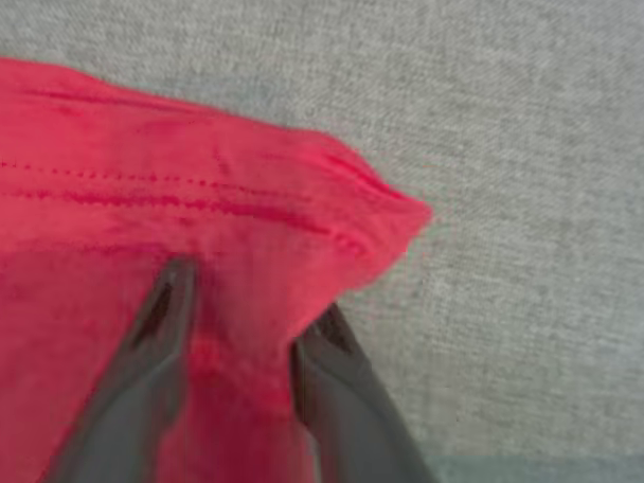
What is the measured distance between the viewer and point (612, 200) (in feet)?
0.362

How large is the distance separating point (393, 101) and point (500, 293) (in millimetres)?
42

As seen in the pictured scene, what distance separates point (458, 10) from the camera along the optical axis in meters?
0.110

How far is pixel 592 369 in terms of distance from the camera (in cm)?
10.7

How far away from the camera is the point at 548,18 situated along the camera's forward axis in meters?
0.113

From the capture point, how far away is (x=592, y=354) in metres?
0.107

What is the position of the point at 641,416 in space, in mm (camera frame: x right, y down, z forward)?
(58, 32, 108)

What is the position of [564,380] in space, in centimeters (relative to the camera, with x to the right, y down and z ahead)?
(4.4, 2.5, 10.6)

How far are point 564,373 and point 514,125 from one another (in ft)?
0.156

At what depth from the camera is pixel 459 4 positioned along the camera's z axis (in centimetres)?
11.1

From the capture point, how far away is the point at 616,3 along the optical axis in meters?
0.118

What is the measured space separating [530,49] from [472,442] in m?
0.077

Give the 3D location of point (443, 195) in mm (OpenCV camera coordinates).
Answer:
(22, -9, 105)

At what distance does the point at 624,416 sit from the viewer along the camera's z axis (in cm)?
10.8

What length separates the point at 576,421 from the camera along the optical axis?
106 millimetres
